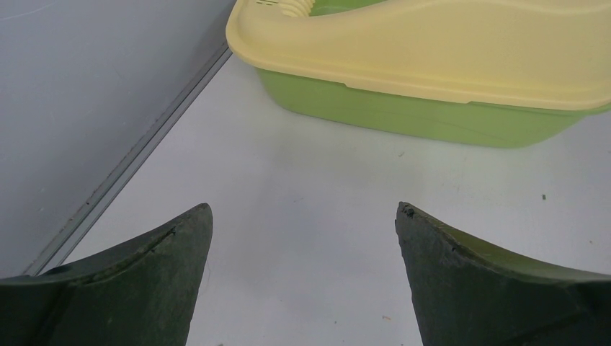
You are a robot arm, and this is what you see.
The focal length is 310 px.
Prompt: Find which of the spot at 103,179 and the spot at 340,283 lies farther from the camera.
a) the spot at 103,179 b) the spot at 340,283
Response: a

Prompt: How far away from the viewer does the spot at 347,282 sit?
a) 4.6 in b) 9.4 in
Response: b

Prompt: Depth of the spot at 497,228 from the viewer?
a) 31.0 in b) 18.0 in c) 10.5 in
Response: c

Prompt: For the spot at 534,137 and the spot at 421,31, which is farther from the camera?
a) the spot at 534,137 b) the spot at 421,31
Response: a

